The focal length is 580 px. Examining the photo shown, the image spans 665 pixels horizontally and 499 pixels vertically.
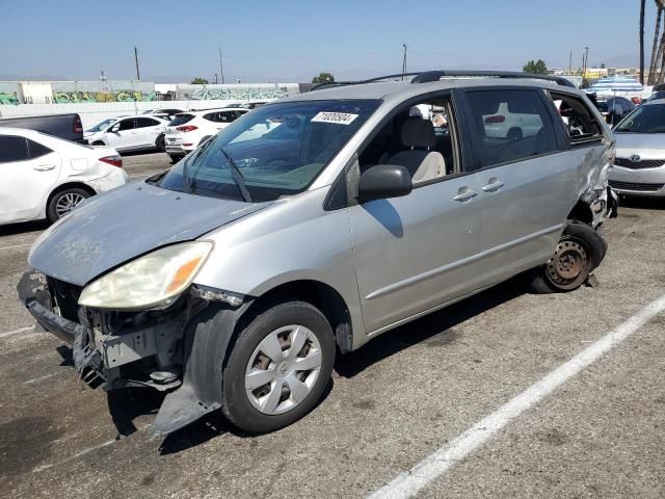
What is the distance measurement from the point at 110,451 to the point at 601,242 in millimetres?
3898

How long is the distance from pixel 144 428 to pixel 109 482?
45 centimetres

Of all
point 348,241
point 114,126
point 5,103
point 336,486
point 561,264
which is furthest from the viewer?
point 5,103

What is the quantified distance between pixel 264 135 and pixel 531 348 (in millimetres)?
2344

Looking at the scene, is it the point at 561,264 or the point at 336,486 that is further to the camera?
the point at 561,264

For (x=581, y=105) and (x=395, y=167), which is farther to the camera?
(x=581, y=105)

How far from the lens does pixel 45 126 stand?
9.50 meters

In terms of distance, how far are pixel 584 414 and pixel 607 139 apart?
2955 millimetres

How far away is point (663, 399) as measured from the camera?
10.7 ft

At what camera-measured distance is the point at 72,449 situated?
300cm

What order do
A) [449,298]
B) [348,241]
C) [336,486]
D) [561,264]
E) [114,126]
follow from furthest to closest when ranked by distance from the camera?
[114,126]
[561,264]
[449,298]
[348,241]
[336,486]

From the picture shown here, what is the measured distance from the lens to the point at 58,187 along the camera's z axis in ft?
26.7

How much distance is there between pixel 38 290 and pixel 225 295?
54.5 inches

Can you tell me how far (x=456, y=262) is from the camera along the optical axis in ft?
12.5

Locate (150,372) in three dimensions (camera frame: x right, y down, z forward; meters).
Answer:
(-0.90, 0.61, 2.86)

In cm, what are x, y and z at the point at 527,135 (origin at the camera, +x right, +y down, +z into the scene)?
(147, -86, 438)

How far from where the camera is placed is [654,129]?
8938mm

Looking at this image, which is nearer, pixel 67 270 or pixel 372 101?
pixel 67 270

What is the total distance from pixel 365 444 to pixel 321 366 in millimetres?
465

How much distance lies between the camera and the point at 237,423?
288cm

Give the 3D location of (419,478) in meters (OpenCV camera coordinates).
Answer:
(0.40, 1.05, 2.67)

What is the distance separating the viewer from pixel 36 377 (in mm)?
3816

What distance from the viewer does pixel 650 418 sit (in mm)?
3084
